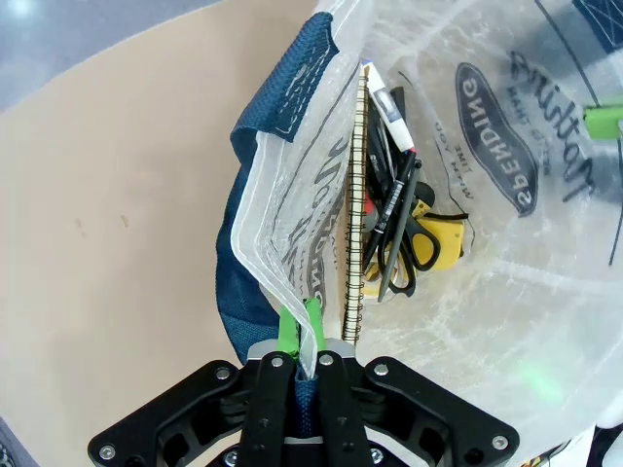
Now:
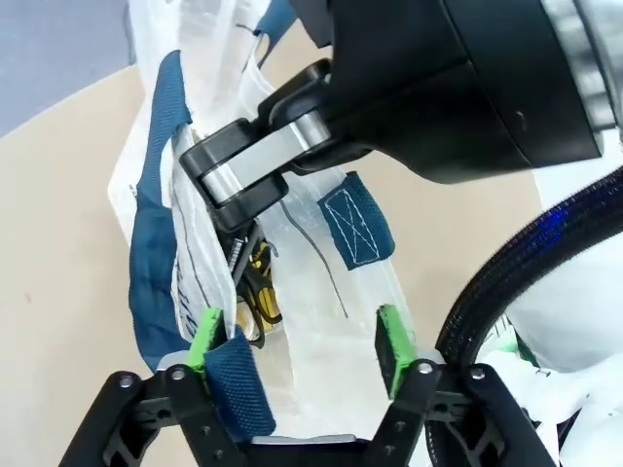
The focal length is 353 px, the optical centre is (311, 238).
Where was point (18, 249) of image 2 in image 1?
[120, 164]
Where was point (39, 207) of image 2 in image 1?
[153, 121]
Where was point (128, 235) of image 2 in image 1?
[256, 162]
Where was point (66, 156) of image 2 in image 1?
[192, 69]
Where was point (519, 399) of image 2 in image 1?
[579, 395]
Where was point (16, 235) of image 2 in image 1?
[119, 149]
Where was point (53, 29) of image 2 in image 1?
out of view
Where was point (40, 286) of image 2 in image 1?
[142, 207]
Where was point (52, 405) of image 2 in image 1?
[132, 337]
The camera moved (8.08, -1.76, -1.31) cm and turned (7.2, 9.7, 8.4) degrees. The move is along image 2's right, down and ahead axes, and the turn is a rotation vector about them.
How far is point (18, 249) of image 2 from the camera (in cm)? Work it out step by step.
Match in image 1: (120, 164)
Lens distortion: too large to triangulate
Depth by eye ~ 30.9 cm
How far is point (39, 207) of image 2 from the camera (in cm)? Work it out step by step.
Match in image 1: (153, 121)
Lens distortion: too large to triangulate
Depth by eye ~ 32.0 cm
